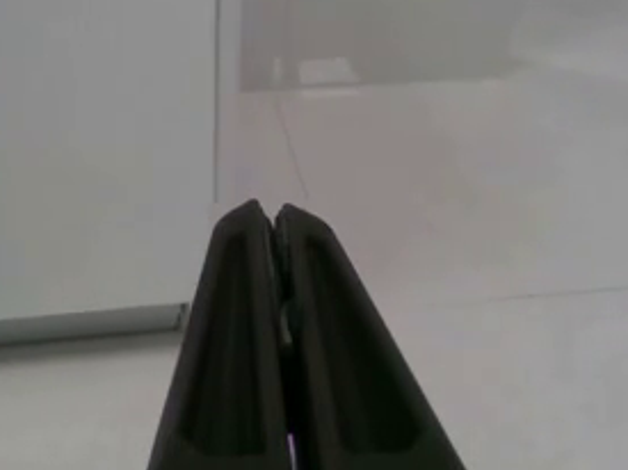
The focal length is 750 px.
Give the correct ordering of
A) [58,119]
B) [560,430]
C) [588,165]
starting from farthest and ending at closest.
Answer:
[588,165] > [560,430] > [58,119]

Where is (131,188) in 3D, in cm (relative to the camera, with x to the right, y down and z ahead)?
(-16.8, -4.2, 66.2)

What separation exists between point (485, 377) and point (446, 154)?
41.4 cm

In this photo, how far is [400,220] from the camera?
1.08 metres

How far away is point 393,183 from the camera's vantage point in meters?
1.14

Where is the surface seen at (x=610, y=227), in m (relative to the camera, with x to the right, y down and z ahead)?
(0.417, -0.010, 1.117)

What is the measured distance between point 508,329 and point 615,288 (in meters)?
0.18

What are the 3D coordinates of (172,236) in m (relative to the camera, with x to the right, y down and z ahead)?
(-0.140, 0.002, 0.714)

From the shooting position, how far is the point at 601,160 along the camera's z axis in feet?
4.00

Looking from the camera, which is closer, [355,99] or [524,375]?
[524,375]

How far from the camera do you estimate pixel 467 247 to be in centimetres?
106.0

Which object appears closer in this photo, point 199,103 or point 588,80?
point 199,103

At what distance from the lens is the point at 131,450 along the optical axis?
774 millimetres

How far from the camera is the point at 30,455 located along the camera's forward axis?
0.76m

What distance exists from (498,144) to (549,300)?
0.32 m

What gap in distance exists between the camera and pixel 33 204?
65.0 cm

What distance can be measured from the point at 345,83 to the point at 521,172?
338mm

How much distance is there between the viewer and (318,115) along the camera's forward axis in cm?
124.0

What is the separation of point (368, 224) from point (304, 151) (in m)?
0.18

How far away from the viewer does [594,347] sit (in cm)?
95.8

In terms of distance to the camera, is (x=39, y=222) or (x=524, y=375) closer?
(x=39, y=222)

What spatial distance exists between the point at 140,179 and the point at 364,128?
24.68 inches

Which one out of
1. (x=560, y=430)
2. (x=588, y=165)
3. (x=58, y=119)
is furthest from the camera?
(x=588, y=165)
